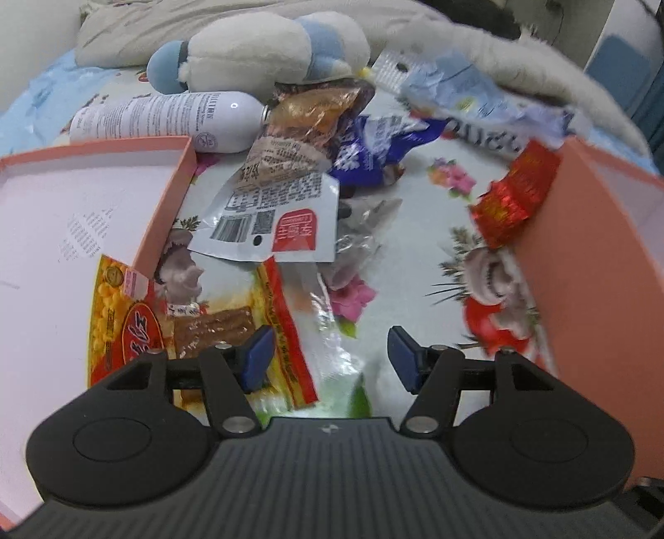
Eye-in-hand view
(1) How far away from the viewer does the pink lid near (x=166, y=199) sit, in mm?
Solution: 201
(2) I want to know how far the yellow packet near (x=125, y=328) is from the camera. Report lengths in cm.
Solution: 14.1
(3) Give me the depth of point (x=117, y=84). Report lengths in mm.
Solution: 349
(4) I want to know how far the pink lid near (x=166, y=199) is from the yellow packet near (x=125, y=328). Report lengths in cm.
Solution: 10.2
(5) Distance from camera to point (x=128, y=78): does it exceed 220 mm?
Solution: Yes
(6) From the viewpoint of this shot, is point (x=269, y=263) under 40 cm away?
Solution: Yes
